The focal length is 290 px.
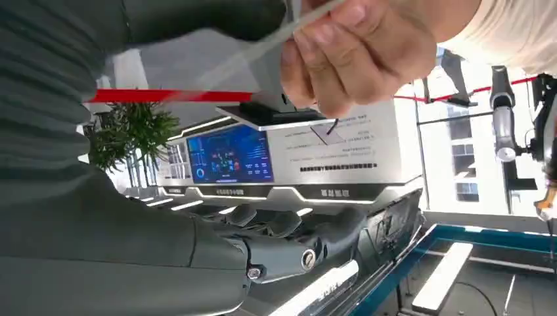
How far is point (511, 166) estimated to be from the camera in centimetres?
400.6

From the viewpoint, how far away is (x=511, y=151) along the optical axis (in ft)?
4.921

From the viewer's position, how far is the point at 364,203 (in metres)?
4.844

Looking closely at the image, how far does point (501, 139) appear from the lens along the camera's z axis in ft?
4.998
